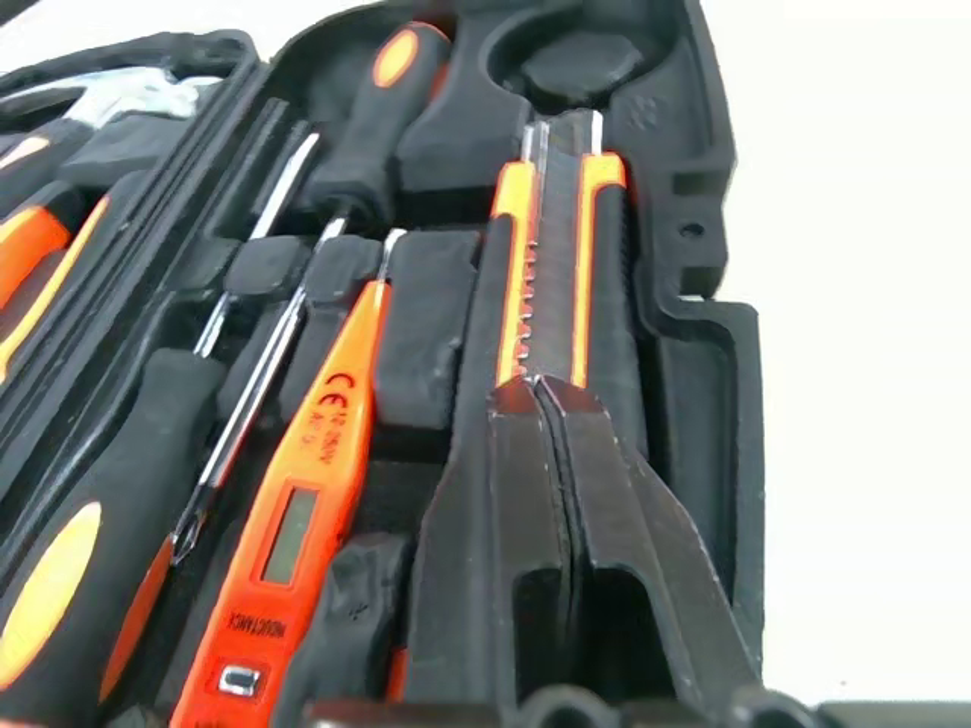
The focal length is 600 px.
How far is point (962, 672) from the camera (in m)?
0.087
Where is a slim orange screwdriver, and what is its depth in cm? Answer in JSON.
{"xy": [292, 516], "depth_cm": 10.3}
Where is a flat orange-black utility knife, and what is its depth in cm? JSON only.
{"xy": [518, 205], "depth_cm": 12.3}
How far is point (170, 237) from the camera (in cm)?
15.1
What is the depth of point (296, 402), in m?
0.125
